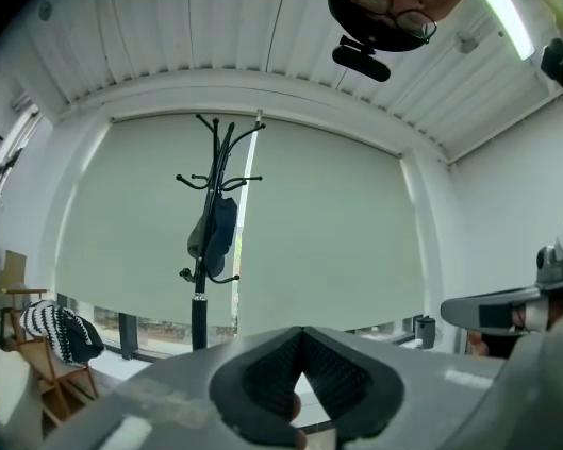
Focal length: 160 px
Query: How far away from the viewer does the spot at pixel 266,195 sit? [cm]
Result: 118.0 centimeters
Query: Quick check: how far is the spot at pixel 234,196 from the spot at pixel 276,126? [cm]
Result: 85.2 centimeters
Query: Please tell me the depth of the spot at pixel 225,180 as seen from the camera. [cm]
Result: 117.1 centimeters
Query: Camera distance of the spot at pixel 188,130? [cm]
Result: 129.4 centimeters
